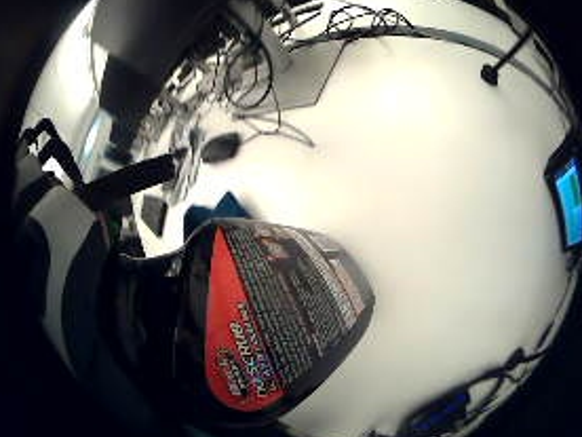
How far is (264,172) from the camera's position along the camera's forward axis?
243 millimetres

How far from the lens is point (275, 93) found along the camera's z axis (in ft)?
0.81

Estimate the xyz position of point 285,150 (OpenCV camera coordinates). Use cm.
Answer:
(-0.9, -10.2, 22.7)

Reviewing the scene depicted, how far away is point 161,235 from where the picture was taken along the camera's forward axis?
1.509 feet

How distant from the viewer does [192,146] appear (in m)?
0.40

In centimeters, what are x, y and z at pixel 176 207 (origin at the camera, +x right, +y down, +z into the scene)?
(-34.4, -2.3, 41.5)

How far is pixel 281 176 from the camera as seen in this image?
22.5 centimetres

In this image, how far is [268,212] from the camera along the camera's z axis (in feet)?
0.75

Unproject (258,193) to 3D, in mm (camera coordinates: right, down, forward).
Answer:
(-51, -39, 244)

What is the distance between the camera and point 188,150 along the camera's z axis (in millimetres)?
403

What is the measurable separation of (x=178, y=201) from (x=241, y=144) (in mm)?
285

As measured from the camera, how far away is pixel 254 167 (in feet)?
0.84

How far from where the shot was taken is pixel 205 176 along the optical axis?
340mm

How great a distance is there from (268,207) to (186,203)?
28.8cm
